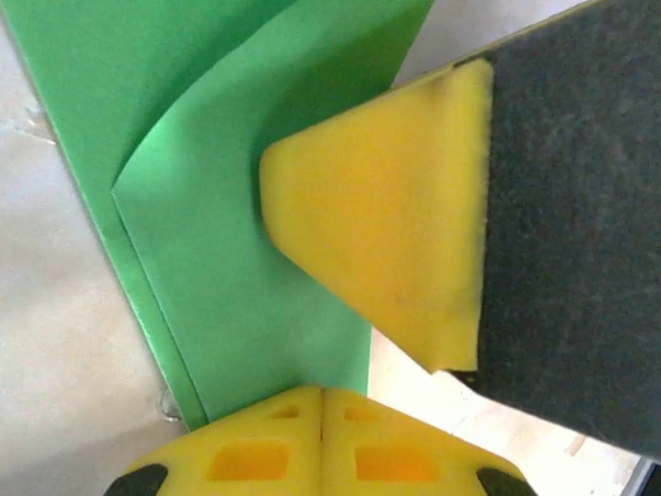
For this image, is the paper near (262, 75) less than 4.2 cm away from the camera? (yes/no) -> no
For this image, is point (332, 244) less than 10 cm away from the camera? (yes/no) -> yes
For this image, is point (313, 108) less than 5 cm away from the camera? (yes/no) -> no
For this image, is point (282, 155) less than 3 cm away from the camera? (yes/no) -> no
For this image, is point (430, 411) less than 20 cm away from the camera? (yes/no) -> yes
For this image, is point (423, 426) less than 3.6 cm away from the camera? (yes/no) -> no
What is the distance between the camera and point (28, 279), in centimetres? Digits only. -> 6.0
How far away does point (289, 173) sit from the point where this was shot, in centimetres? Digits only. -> 6.9
